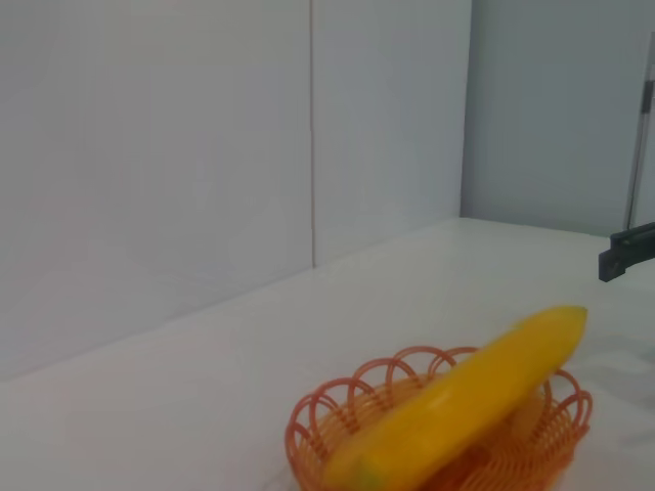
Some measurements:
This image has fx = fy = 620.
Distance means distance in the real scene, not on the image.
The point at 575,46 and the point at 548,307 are 45.9 centimeters apart.
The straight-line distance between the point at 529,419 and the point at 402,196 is 54.7 centimeters.
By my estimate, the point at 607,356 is 50.5 centimeters from the camera.
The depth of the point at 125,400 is 43.8 centimeters.
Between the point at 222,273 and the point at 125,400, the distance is 19.9 centimeters.
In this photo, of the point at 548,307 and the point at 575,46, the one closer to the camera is the point at 548,307.
